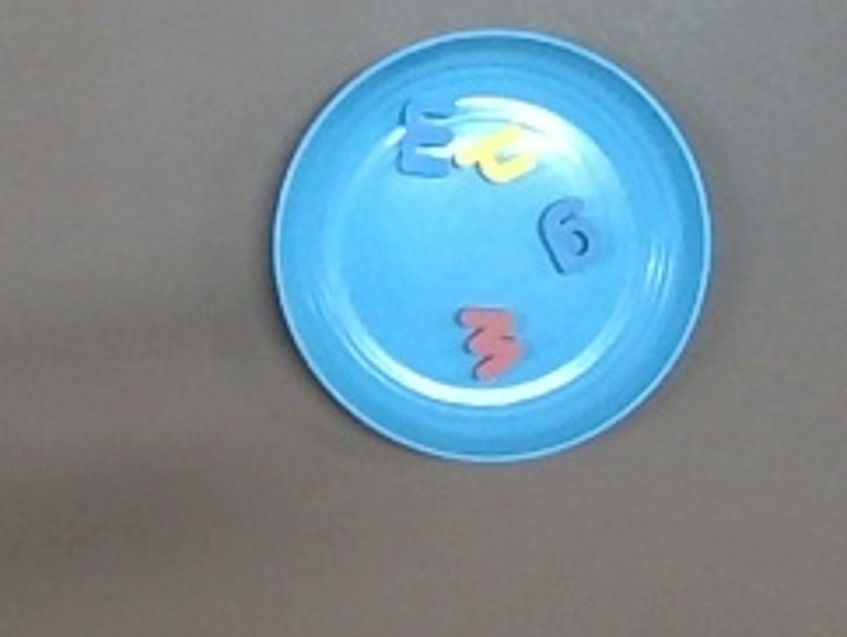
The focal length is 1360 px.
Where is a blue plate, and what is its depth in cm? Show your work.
Location: (495, 239)
Edge pixels: (339, 398), (646, 92)
Apparent size = √((646 - 339)² + (398 - 92)²) = 433 px
Actual size ≈ 19.7 cm
Distance = focal length × actual size / apparent size = 1360 × 19.7 / 433 = 61.9 cm
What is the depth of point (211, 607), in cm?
65.9
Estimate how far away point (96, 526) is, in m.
0.657
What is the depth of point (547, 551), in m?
0.651
